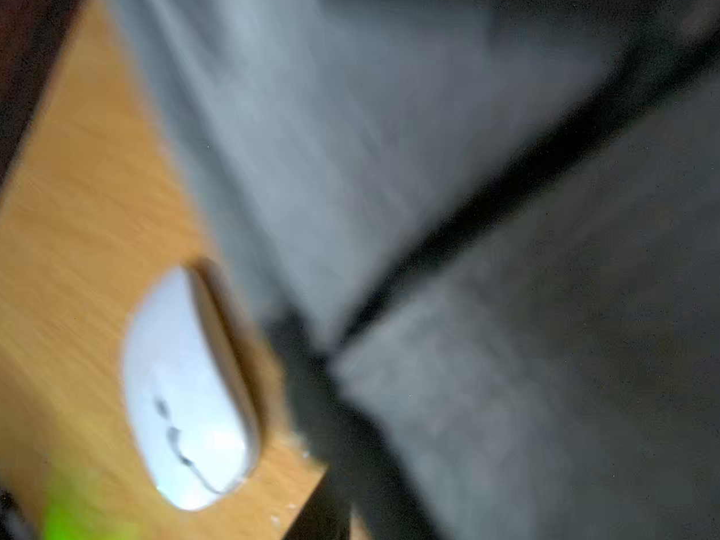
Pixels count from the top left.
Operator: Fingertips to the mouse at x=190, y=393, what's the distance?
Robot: Around 12.7 centimeters
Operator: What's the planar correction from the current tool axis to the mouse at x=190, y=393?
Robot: 10.2 centimeters to the left / 3.8 centimeters down
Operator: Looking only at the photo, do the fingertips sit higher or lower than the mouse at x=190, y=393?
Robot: Lower
